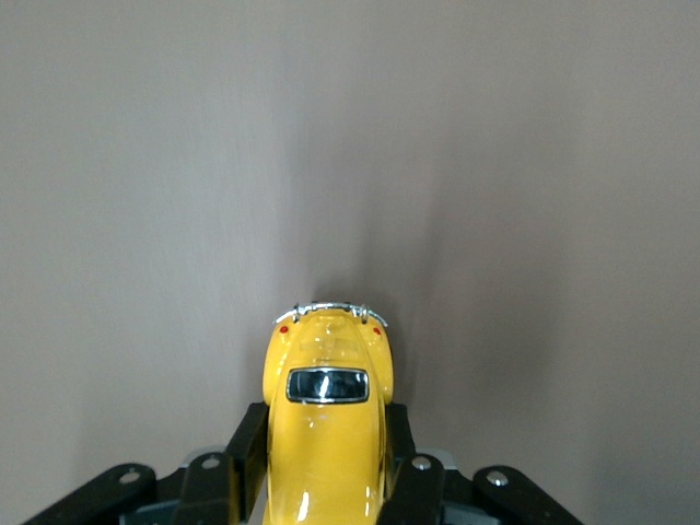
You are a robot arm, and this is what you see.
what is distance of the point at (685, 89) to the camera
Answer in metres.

0.196

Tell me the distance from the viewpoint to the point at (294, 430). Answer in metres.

0.121

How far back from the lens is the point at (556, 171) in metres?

0.195

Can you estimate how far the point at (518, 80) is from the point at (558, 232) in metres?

0.072

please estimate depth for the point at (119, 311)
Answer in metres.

0.187

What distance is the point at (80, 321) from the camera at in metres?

0.187

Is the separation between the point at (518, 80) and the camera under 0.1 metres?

No

